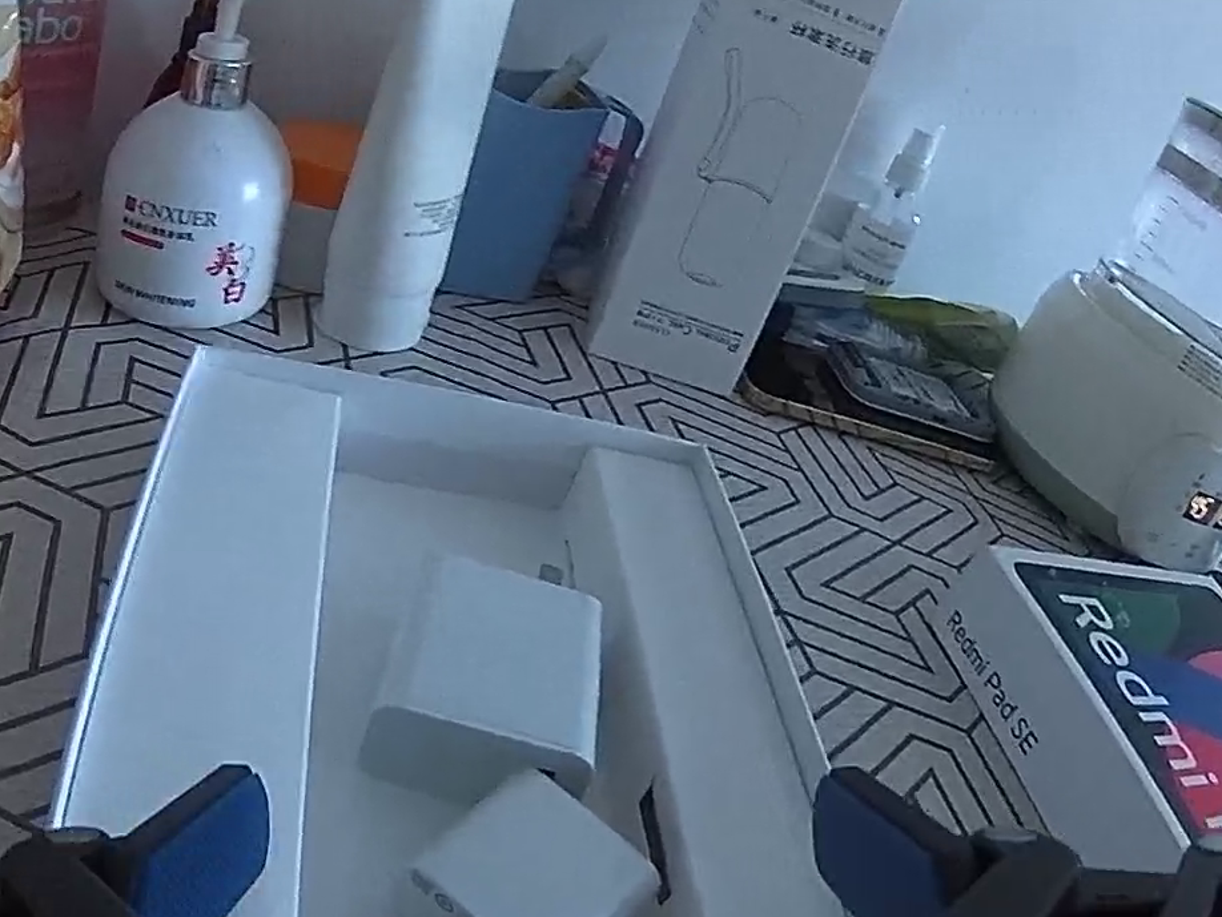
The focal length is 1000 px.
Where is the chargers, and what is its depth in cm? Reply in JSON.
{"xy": [483, 679], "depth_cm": 23.0}
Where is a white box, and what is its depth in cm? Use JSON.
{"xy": [124, 659], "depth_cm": 19.7}
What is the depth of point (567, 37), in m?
0.44
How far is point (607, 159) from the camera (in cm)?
43.2
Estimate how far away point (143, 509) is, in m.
0.23
